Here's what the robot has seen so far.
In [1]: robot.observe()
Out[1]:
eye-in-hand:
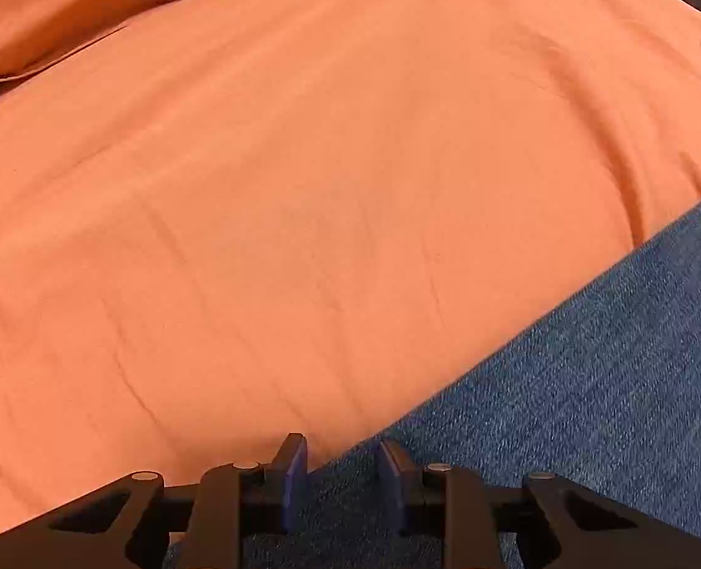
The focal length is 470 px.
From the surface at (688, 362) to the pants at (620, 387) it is 39 millimeters.
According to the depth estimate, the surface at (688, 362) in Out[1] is 157 millimeters from the camera.
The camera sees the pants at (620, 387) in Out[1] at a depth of 156 millimeters.
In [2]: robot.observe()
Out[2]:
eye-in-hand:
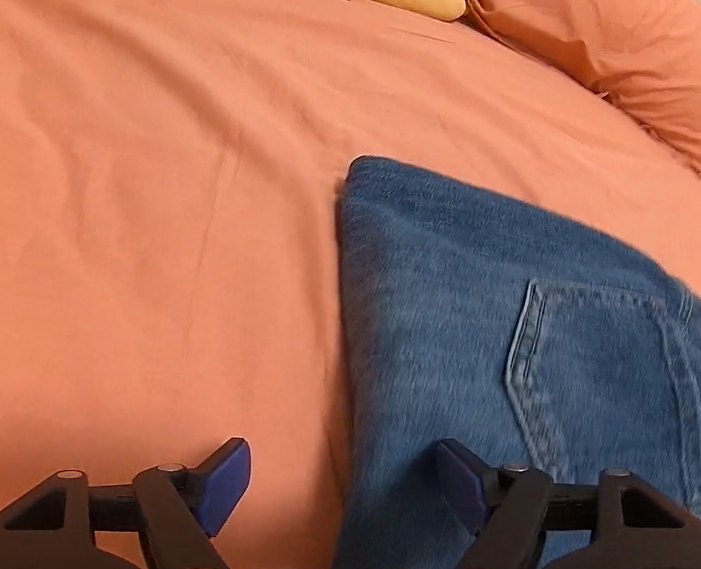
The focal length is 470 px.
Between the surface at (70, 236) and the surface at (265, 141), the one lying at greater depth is the surface at (265, 141).
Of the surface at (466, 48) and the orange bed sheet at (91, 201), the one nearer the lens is the orange bed sheet at (91, 201).
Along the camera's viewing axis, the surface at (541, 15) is 583 millimeters out.
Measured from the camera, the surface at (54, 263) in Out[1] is 206 millimeters away.
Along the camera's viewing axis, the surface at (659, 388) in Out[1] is 154 millimeters out.
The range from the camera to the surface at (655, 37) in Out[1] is 332 millimeters.
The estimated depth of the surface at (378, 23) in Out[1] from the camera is 321 millimeters.
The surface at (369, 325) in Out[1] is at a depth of 179 millimeters.
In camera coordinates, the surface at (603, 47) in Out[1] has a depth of 309 millimeters.
